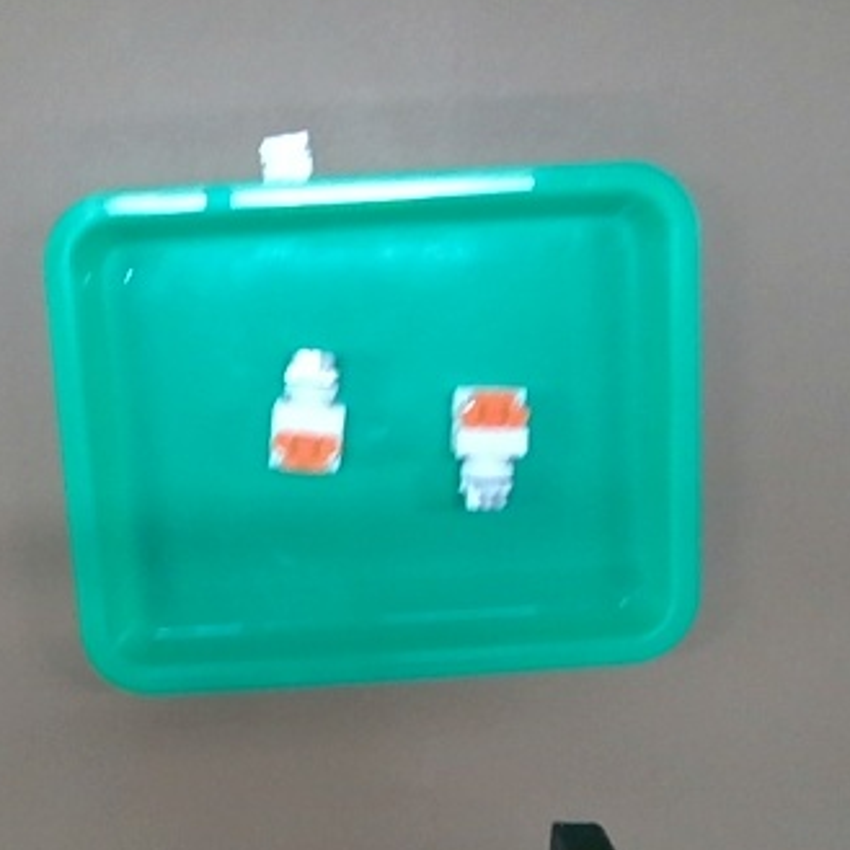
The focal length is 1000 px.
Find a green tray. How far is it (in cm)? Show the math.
Pixel: (228, 572)
Opposite edges: (64, 446), (698, 409)
Apparent size = √((698 - 64)² + (446 - 409)²) = 635 px
Physical size ≈ 32.9 cm
Distance = focal length · physical size / apparent size = 1000 · 32.9 / 635 = 51.8 cm
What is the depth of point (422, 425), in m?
0.547
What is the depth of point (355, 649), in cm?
54.4
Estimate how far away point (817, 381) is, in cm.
54.7
